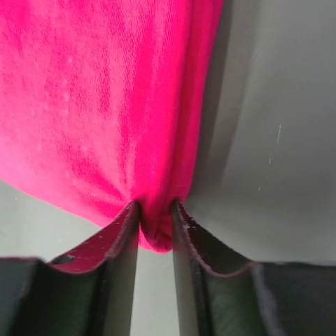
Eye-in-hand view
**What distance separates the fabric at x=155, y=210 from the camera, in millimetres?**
roughly 137 millimetres

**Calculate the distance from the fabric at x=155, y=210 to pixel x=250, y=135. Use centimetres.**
roughly 5.8 centimetres

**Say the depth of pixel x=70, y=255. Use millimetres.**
roughly 79 millimetres

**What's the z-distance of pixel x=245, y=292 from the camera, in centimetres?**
roughly 3.6 centimetres

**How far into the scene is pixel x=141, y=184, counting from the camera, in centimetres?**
roughly 13.6 centimetres

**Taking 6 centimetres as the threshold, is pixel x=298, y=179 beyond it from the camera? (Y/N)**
Y

